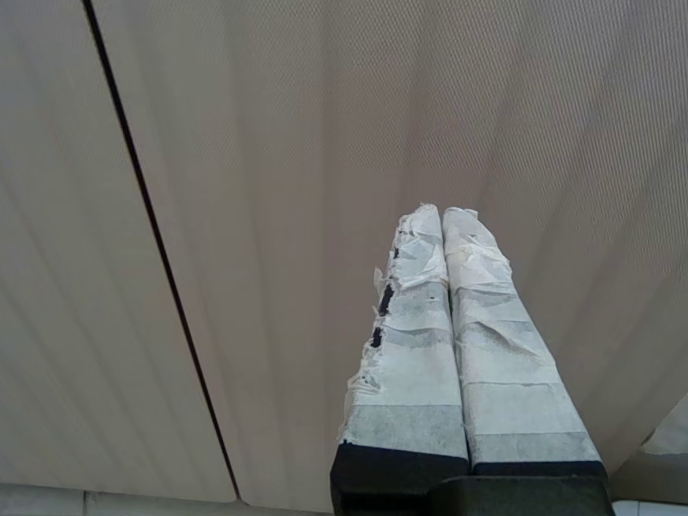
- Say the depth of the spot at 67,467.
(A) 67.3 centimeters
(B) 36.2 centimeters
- A
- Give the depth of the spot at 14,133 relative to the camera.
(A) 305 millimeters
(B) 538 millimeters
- A
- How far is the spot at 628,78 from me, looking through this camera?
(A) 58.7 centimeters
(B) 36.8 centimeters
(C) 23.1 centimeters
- C
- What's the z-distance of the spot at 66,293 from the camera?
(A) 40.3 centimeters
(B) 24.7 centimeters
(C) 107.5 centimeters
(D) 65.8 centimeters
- A
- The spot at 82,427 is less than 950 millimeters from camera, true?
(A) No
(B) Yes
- B
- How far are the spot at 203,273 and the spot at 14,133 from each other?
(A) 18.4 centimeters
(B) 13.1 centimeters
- B
